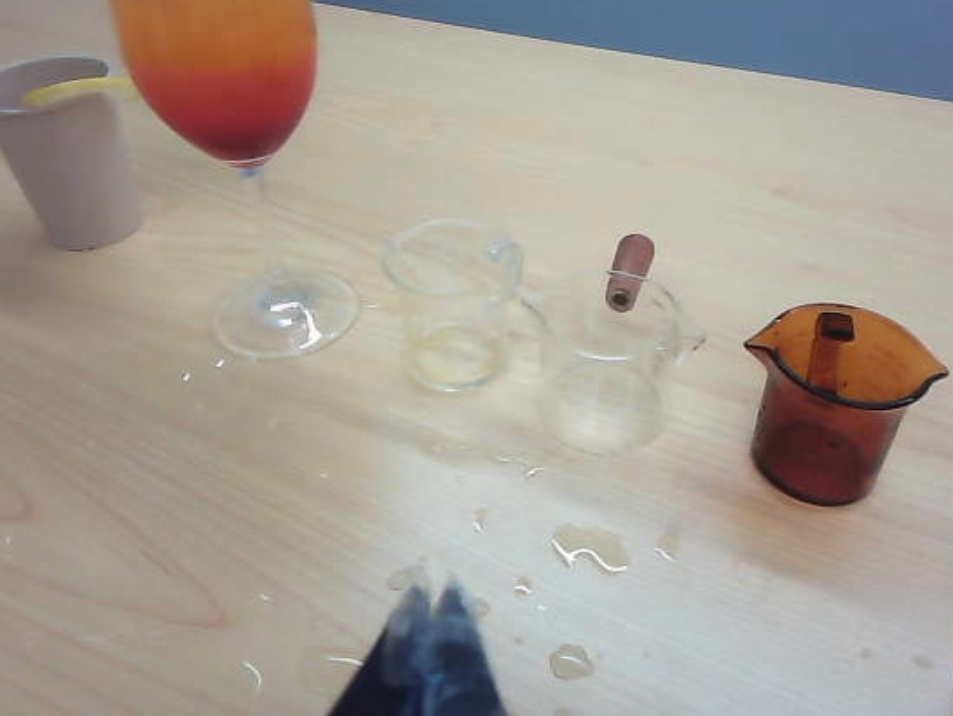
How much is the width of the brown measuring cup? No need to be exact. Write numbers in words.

sixty-two millimetres

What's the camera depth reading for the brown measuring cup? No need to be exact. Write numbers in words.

two hundred eighty millimetres

